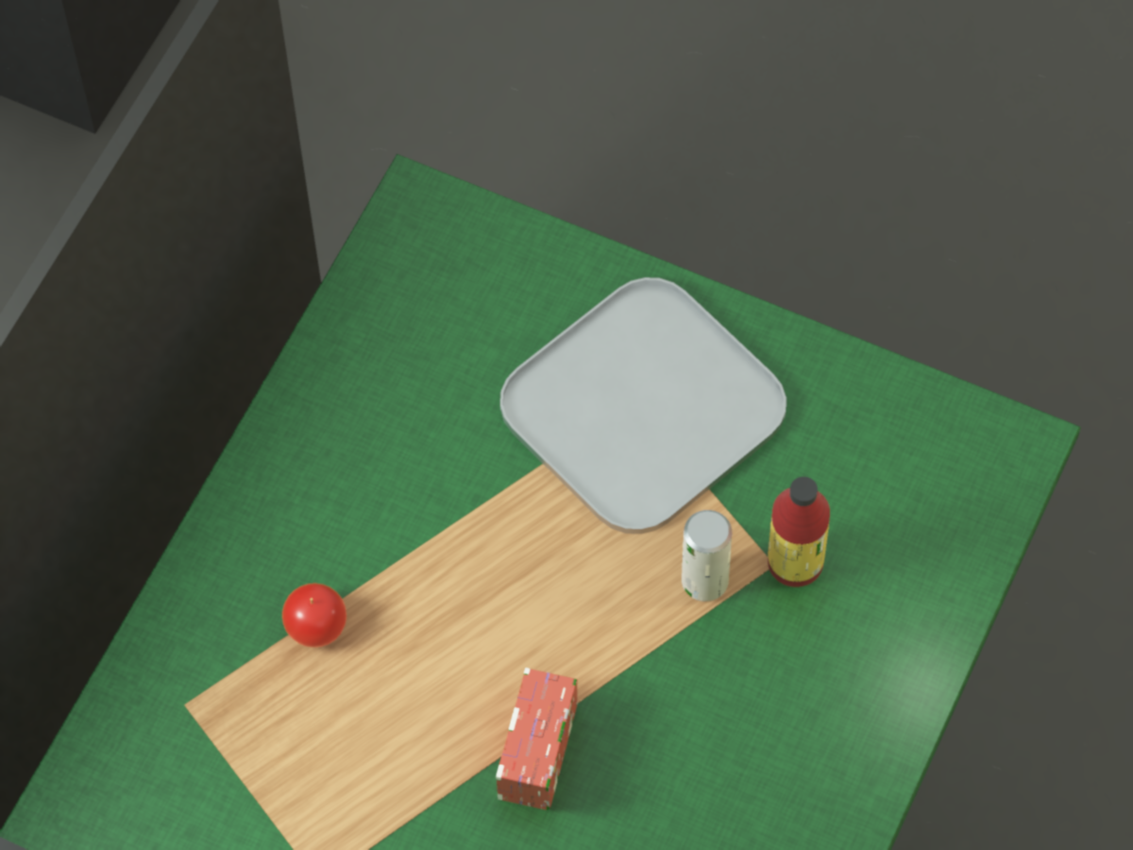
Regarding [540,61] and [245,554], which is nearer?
[245,554]

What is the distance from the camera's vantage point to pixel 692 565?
12.082 ft

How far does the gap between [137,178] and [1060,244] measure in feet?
5.922

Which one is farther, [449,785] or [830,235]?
[830,235]

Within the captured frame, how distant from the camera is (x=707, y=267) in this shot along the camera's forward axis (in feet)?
16.408

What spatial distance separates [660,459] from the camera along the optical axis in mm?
3840

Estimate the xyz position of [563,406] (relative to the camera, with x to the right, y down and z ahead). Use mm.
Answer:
(-4, -21, 3874)

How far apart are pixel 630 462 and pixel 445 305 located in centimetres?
30.4

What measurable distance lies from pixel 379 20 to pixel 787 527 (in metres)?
1.818

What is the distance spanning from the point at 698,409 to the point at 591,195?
4.082ft

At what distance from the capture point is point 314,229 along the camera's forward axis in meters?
5.040

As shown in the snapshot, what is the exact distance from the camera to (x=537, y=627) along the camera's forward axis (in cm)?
374.6

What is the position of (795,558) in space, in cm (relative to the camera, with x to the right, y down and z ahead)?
(25.5, 14.9, 370.0)

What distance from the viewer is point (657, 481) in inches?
150.66

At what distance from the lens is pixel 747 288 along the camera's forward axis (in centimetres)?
498.4

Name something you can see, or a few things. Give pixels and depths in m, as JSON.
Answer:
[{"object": "box", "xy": [537, 739], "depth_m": 3.610}, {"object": "tray", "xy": [643, 405], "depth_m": 3.873}]

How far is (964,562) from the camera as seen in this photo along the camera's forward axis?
12.399 feet

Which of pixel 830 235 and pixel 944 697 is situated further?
pixel 830 235
